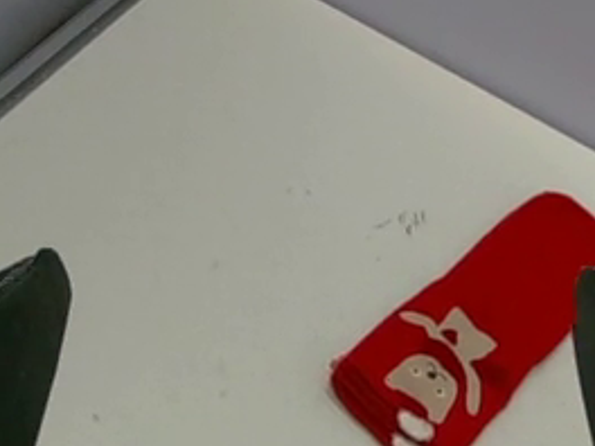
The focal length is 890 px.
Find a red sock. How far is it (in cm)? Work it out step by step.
Location: (442, 363)
Opposite edges: (437, 279), (528, 370)
Apparent size = sqrt((528 - 437)^2 + (370 - 279)^2) = 129 px
Actual size: about 7.7 cm
Distance = focal length * actual size / apparent size = 890 * 7.7 / 129 = 53.1 cm
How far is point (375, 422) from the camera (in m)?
0.47
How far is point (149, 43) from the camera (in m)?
0.62
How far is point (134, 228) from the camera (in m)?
0.51
